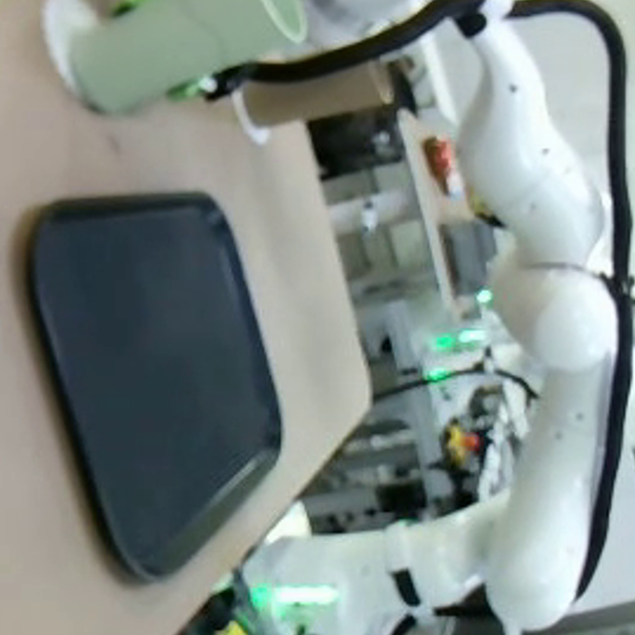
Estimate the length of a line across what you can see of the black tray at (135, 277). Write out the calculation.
Physical size ≈ 26.5 cm
Edge pixels: (111, 198), (209, 538)
Apparent size = √((209 - 111)² + (538 - 198)²) = 354 px
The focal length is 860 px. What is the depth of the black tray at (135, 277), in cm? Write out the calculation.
Depth = focal length × physical size / apparent size = 860 × 26.5 / 354 = 64.4 cm
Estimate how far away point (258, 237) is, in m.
0.906
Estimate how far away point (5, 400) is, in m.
0.476
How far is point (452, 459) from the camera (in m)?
2.512
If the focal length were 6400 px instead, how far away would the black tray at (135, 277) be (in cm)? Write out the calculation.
Depth = focal length × physical size / apparent size = 6400 × 26.5 / 354 = 479.1 cm
